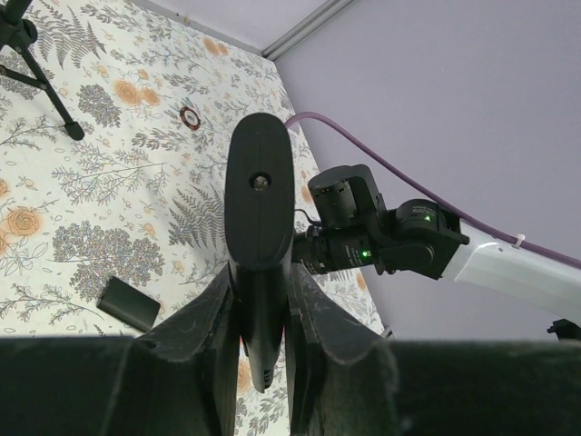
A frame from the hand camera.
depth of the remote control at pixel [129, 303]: 16.0 inches
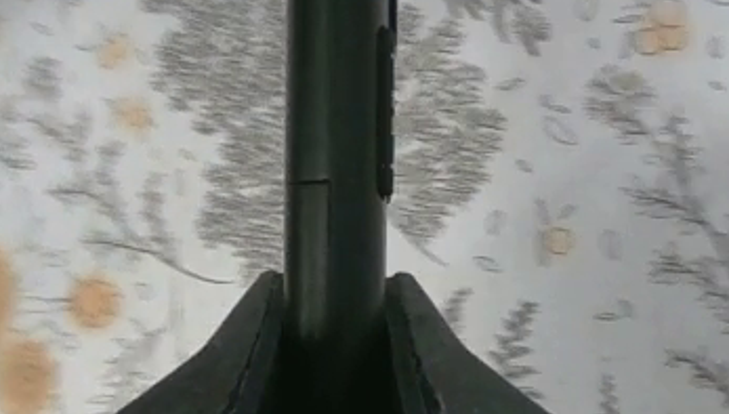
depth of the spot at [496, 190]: 10.5 inches
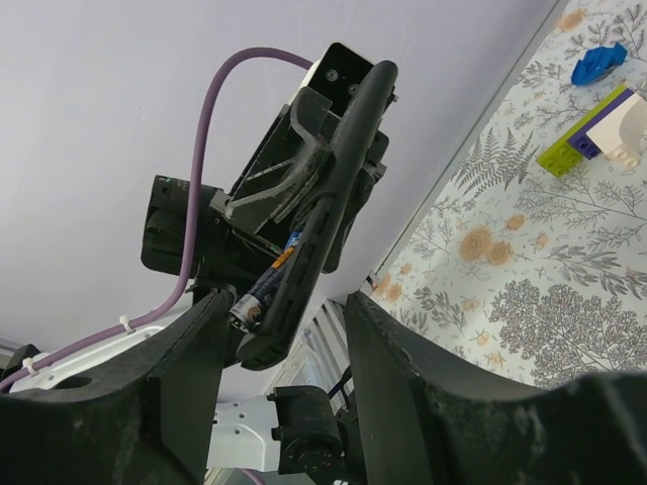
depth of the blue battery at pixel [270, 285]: 5.9 inches
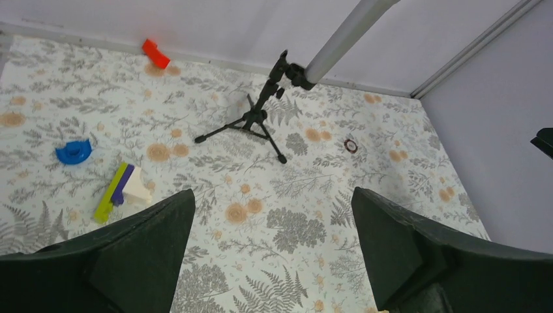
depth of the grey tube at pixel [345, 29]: 15.1 inches
